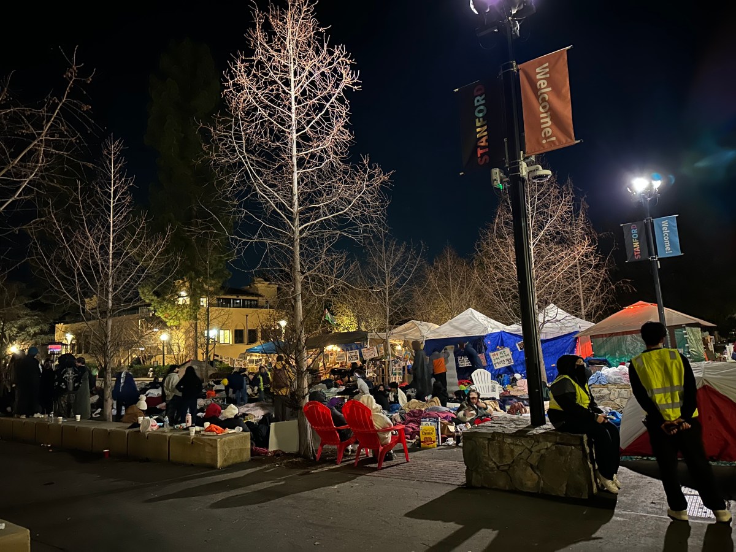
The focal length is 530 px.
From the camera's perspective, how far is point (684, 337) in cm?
2066

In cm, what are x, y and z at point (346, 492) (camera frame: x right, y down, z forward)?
(-25, 251, 622)

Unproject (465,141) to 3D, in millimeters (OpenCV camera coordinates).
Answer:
(1284, -1768, 7023)

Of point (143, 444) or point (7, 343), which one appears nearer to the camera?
point (143, 444)

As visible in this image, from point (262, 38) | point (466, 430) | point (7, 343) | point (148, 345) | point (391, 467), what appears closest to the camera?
point (466, 430)

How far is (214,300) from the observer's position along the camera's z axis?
33.7m

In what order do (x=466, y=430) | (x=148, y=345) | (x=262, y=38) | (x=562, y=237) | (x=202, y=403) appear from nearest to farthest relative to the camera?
(x=466, y=430)
(x=262, y=38)
(x=202, y=403)
(x=562, y=237)
(x=148, y=345)

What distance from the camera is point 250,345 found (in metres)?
46.7

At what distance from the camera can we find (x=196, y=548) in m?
4.52

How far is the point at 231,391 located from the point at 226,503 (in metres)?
10.2

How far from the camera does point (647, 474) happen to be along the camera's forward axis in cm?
641

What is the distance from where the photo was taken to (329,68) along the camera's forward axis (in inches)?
368

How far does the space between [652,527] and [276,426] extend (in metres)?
5.91

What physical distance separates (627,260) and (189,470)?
463 inches

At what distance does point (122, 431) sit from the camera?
9.08 meters

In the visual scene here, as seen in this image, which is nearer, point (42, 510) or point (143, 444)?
point (42, 510)

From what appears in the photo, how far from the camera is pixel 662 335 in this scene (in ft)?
16.3

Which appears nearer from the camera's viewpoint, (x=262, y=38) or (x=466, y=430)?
(x=466, y=430)

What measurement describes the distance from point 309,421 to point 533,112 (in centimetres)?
538

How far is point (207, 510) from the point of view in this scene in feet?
18.4

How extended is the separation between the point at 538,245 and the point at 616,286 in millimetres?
19688

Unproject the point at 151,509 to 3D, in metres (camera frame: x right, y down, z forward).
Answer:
(-2.32, 2.50, 5.72)

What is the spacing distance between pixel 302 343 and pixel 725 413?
19.7 ft
